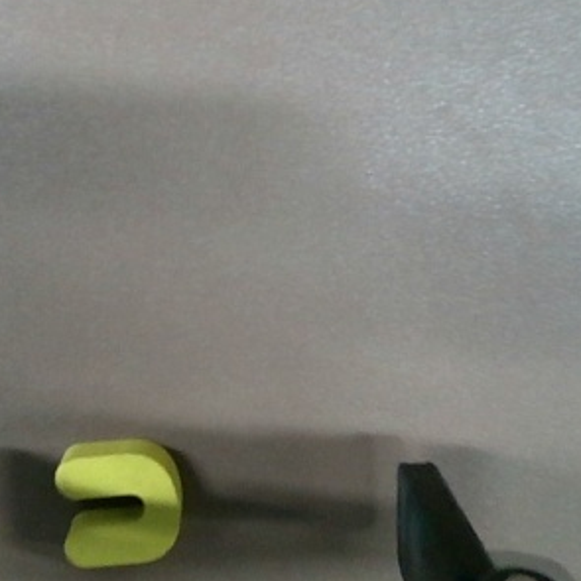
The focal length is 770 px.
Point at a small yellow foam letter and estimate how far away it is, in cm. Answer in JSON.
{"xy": [134, 469], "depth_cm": 15.1}
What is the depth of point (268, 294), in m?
0.154
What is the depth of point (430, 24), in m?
0.149
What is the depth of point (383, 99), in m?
0.151
